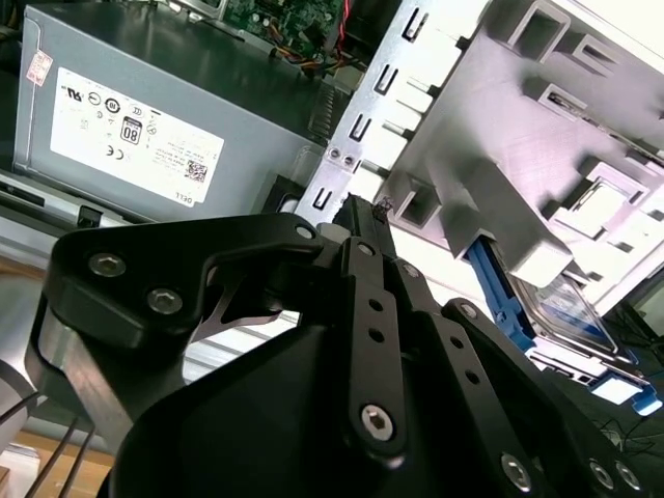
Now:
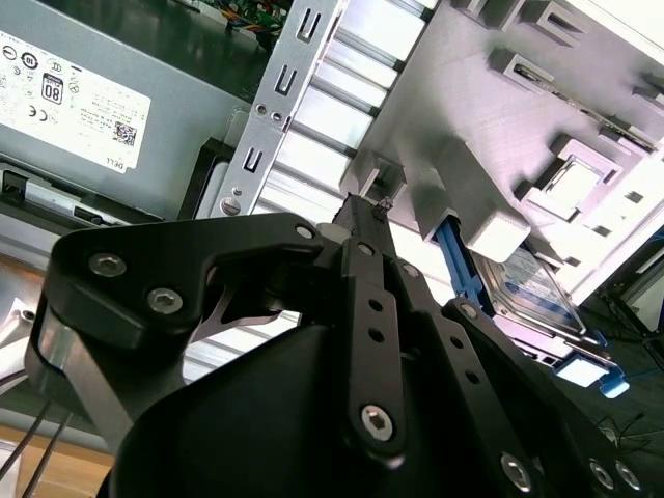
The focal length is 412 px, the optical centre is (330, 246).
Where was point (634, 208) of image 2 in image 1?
[656, 225]
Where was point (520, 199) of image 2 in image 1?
[547, 218]
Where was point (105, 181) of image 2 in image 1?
[173, 214]
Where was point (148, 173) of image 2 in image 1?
[215, 207]
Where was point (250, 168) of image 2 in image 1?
[318, 206]
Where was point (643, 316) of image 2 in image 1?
[650, 322]
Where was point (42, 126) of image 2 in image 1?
[117, 164]
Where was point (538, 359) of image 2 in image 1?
[574, 378]
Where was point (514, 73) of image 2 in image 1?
[547, 100]
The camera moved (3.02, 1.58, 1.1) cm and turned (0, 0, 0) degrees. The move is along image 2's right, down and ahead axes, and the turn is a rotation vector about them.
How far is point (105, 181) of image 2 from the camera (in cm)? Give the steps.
Match in image 1: (173, 214)
Lens distortion: small
With the camera's turn undone = (173, 214) rotated by (0, 0, 0) degrees = (173, 214)
Shift in x = 173 - 105 = 68 px
Pixels from centre = 173 - 330 = -157 px
Depth = (focal length * move right - pixels from centre * move ahead) / shift = (412 * 3.02 - (-157) * 1.1) / 68 = (1244.24 - (-172.7)) / 68 = 1416.94 / 68 = 20.8 cm
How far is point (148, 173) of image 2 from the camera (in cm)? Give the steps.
Match in image 1: (215, 207)
Lens distortion: small
With the camera's turn undone = (215, 207) rotated by (0, 0, 0) degrees = (215, 207)
Shift in x = 215 - 148 = 67 px
Pixels from centre = 215 - 330 = -115 px
Depth = (focal length * move right - pixels from centre * move ahead) / shift = (412 * 3.02 - (-115) * 1.1) / 67 = (1244.24 - (-126.5)) / 67 = 1370.74 / 67 = 20.5 cm
